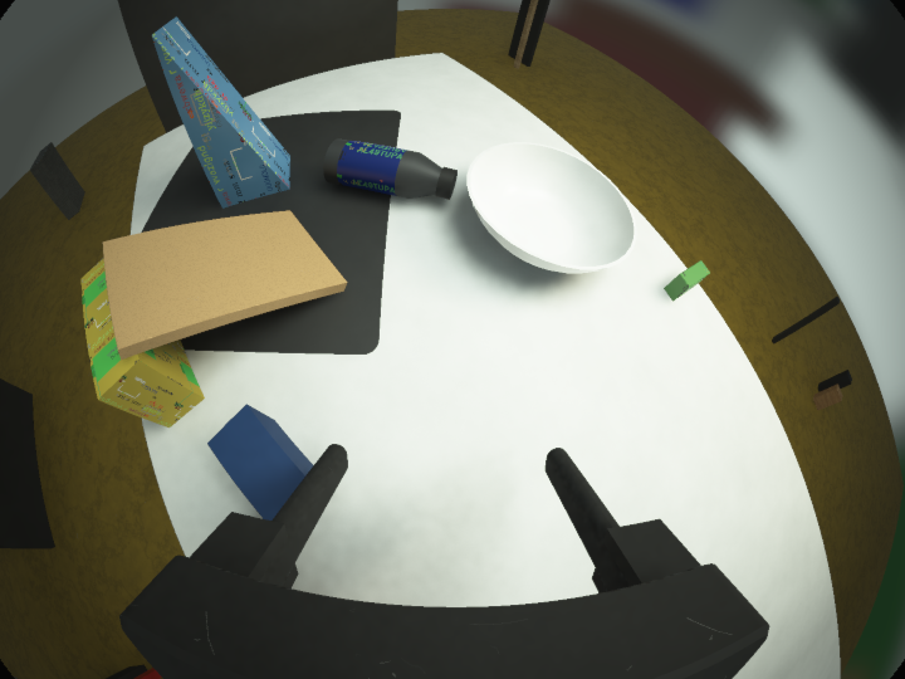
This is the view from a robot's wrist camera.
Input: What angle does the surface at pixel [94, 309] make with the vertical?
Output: Roughly 90°
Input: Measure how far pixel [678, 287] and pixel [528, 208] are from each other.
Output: Roughly 0.178 metres
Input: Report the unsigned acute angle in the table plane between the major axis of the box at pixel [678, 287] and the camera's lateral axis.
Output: Roughly 29°
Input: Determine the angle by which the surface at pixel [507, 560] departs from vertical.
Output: Roughly 90°
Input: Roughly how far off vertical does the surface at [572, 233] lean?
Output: Roughly 86°
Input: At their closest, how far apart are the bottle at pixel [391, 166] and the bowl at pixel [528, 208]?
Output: Roughly 0.014 metres
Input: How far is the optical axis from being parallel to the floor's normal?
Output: Roughly 25°
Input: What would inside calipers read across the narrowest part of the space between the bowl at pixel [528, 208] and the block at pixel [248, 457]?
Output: Roughly 0.208 metres
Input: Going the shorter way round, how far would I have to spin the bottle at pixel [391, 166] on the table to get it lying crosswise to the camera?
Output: Roughly 14°
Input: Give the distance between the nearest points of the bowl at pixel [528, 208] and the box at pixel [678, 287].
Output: Roughly 0.070 metres
